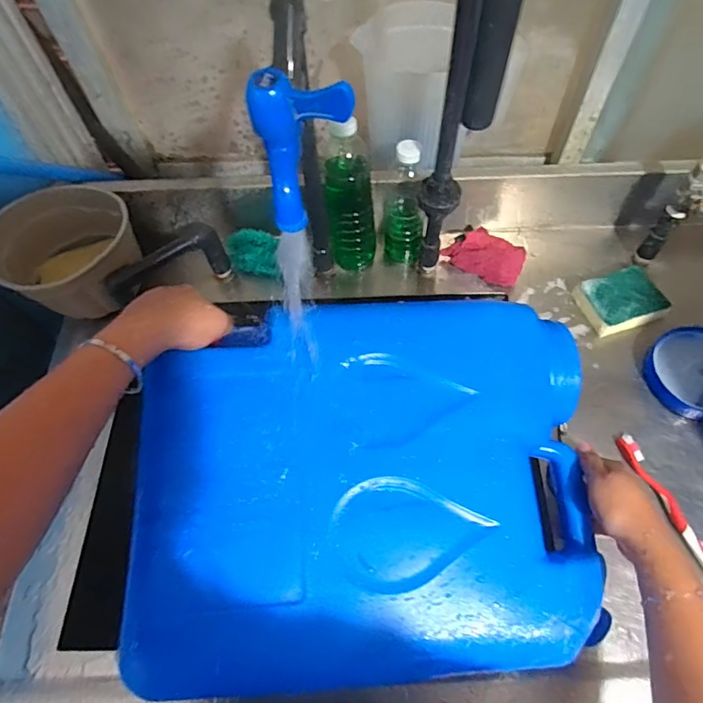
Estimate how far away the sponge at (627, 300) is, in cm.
65.7
